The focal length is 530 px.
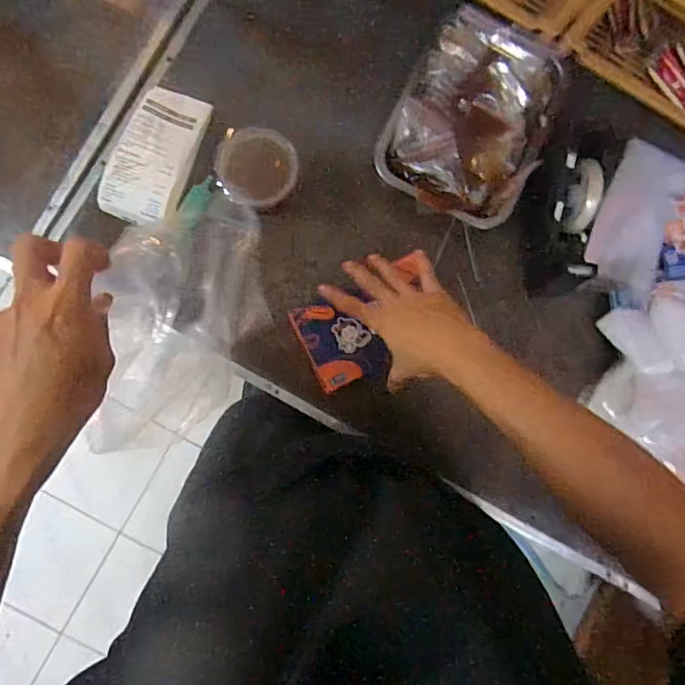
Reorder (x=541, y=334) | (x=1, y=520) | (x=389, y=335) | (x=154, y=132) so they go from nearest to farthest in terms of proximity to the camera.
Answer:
(x=1, y=520) < (x=389, y=335) < (x=154, y=132) < (x=541, y=334)

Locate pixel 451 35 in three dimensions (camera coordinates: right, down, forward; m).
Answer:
(0.146, -0.410, 0.704)

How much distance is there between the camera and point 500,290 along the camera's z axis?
28.64 inches

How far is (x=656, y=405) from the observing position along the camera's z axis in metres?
0.696

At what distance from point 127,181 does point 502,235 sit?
1.582ft

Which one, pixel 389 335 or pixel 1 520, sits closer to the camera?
pixel 1 520

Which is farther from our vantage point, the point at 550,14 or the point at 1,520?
the point at 550,14

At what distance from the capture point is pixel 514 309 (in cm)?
72.4

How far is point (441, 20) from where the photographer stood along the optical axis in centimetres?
70.4

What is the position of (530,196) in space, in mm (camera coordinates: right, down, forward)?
(244, -189, 683)

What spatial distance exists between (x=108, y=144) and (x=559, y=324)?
630mm

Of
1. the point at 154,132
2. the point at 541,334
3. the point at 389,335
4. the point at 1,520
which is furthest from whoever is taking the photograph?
the point at 541,334

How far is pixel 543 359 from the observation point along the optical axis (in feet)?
2.345

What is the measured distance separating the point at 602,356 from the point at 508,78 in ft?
1.269

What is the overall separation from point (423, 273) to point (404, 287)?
0.031 metres

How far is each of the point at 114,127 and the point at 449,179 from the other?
43.6 centimetres

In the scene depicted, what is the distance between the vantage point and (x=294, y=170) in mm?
607

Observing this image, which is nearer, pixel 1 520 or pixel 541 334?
pixel 1 520

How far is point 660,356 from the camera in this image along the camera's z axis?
694mm

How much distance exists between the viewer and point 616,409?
69.9cm

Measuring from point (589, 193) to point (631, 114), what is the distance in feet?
0.558

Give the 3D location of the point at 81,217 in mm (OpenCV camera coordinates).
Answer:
(-335, -161, 674)

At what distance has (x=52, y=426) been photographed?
33.3 centimetres
